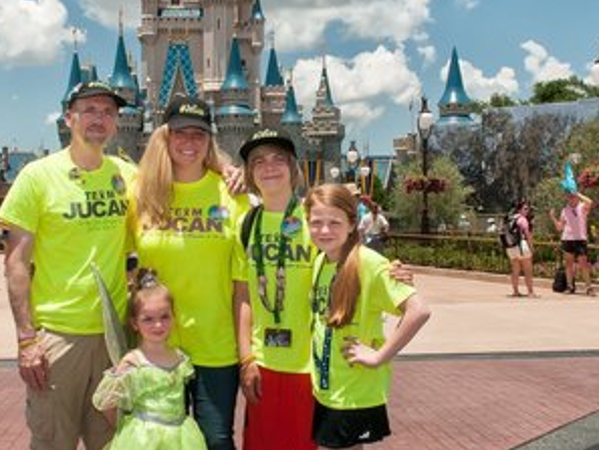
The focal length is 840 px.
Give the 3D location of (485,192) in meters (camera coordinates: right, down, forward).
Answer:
(13.79, -2.41, 63.28)

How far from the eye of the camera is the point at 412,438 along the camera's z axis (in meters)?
5.75

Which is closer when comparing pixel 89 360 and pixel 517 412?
pixel 89 360

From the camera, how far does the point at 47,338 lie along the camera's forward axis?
3.50 metres

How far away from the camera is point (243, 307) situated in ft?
11.7

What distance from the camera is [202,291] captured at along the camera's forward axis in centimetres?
355

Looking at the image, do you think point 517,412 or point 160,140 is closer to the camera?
point 160,140

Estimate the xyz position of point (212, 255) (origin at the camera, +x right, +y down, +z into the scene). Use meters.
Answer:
(-0.37, 0.13, 3.56)

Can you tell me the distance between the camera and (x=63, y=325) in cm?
351

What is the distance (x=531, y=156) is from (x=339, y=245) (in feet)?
194

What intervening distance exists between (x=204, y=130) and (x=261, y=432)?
130cm

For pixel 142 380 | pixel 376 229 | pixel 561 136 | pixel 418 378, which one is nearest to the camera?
pixel 142 380

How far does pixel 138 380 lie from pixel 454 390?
442 cm

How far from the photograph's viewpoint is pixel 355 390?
3274 millimetres

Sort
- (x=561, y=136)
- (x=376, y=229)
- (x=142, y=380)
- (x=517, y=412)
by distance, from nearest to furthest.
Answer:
(x=142, y=380)
(x=517, y=412)
(x=376, y=229)
(x=561, y=136)

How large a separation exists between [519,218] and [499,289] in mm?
2836

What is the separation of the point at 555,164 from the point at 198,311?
53.1 metres

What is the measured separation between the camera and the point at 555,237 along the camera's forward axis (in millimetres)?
25542

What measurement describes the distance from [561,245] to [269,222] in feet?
41.8

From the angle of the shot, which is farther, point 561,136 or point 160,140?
point 561,136

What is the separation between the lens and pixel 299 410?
138 inches

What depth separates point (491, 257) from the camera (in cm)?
1884

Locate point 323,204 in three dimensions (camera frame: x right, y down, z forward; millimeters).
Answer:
(93, -79, 3309)
